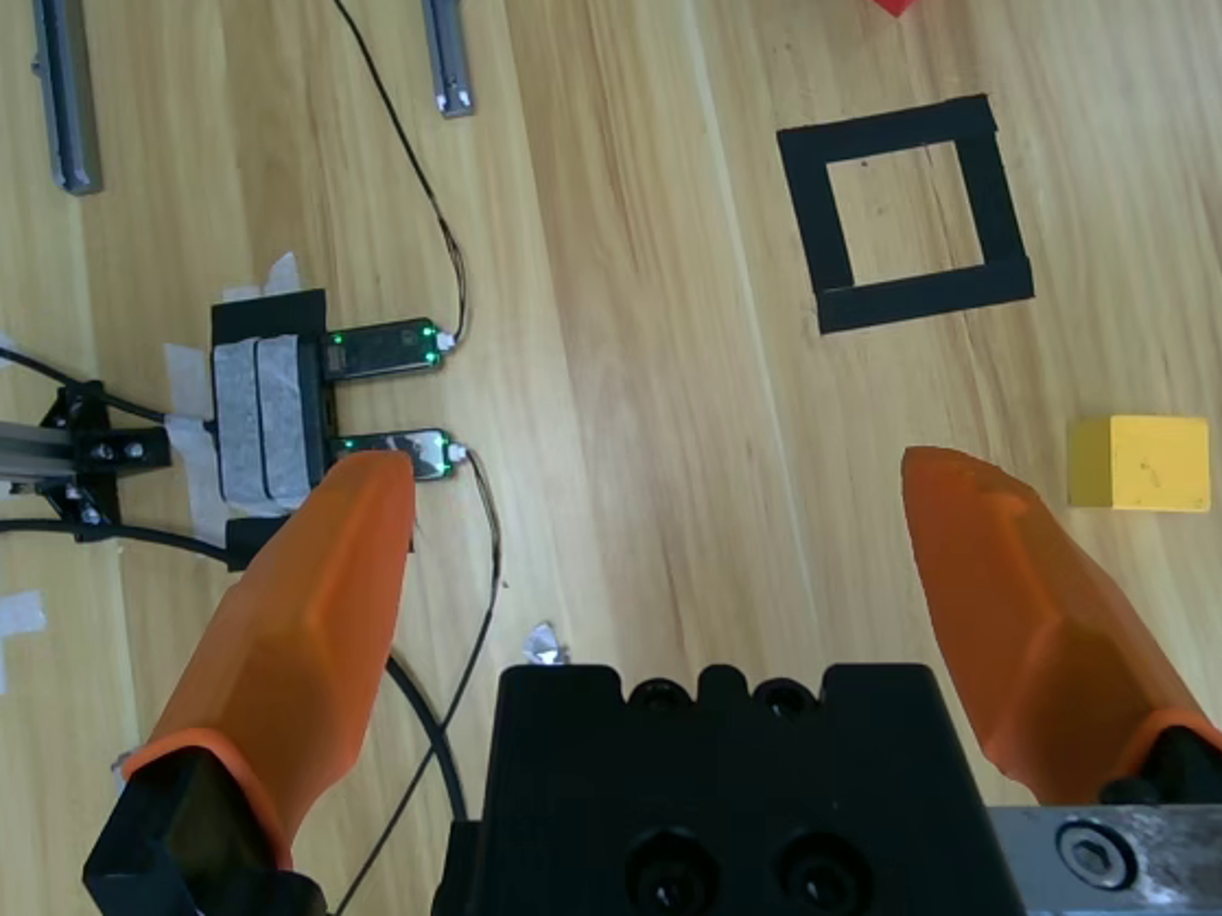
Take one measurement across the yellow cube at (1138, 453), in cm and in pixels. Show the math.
Real span ~ 3.9 cm
Edge pixels: (1138, 416), (1138, 510)
Span in pixels = 510 - 416 = 94 px
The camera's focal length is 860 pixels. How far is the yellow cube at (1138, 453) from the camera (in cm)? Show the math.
Distance from the camera = focal length * real span / span in pixels = 860 * 3.9 / 94 = 35.7 cm
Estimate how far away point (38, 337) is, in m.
0.41
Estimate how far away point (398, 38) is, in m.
0.42
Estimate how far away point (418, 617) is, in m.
0.40
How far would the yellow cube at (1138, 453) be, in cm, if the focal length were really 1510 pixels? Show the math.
Distance from the camera = focal length * real span / span in pixels = 1510 * 3.9 / 94 = 62.6 cm
